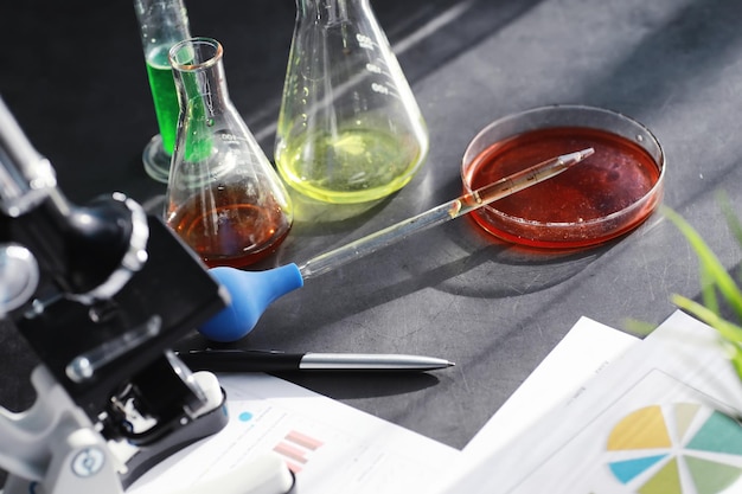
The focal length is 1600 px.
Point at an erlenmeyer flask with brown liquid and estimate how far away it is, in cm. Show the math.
Pixel: (219, 168)
Endpoints: (189, 40), (243, 265)
Span in pixels = √((243 − 189)² + (265 − 40)²) = 231 px
Real span ≈ 10.5 cm
Distance = focal length × real span / span in pixels = 1600 × 10.5 / 231 = 72.7 cm
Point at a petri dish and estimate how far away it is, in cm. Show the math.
Pixel: (573, 191)
Endpoints: (461, 177), (663, 174)
Span in pixels = √((663 − 461)² + (177 − 174)²) = 202 px
Real span ≈ 9.4 cm
Distance = focal length × real span / span in pixels = 1600 × 9.4 / 202 = 74.5 cm
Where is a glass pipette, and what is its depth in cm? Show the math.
Pixel: (295, 276)
Endpoints: (199, 329), (590, 148)
Span in pixels = √((590 − 199)² + (329 − 148)²) = 431 px
Real span ≈ 18.8 cm
Distance = focal length × real span / span in pixels = 1600 × 18.8 / 431 = 69.8 cm
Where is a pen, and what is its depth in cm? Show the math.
Pixel: (304, 361)
Endpoints: (178, 354), (453, 364)
Span in pixels = √((453 − 178)² + (364 − 354)²) = 275 px
Real span ≈ 11.5 cm
Distance = focal length × real span / span in pixels = 1600 × 11.5 / 275 = 66.9 cm
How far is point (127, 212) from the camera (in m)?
0.528
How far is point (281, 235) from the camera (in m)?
0.736
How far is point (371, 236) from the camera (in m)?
0.727
